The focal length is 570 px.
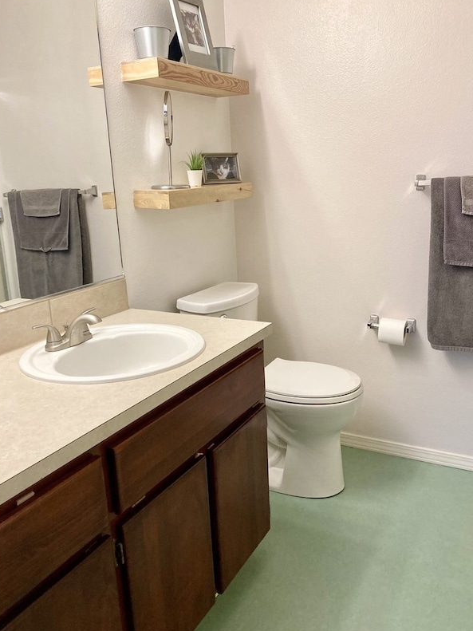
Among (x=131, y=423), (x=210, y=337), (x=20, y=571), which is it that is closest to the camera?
(x=20, y=571)

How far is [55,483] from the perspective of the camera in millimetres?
1022

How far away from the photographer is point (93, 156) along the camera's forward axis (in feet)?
6.02

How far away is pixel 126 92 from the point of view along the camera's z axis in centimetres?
196

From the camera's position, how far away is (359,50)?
2.24 m

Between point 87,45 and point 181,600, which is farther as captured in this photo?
point 87,45

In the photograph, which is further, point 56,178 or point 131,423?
point 56,178

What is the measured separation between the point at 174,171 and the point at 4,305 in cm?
94

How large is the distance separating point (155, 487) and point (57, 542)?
309mm

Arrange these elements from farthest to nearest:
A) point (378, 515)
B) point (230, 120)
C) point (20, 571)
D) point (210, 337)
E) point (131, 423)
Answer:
1. point (230, 120)
2. point (378, 515)
3. point (210, 337)
4. point (131, 423)
5. point (20, 571)

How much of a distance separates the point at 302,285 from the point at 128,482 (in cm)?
160

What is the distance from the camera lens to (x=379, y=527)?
2.06 meters

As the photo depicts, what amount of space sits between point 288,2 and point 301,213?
33.6 inches

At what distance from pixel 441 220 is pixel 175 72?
1101 millimetres

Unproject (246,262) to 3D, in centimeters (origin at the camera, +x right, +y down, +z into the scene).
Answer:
(5, -25, 273)

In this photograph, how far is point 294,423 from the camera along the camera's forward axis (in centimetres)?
215

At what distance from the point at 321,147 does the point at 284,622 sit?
1.79 meters

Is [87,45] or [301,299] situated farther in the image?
[301,299]

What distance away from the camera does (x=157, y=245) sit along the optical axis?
2178 millimetres

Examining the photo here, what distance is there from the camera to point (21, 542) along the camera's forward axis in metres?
0.95

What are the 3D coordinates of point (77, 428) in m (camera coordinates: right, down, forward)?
(-0.30, 0.21, 1.08)

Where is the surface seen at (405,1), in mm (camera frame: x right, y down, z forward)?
(632, -1171, 2115)

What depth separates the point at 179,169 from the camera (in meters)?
2.25
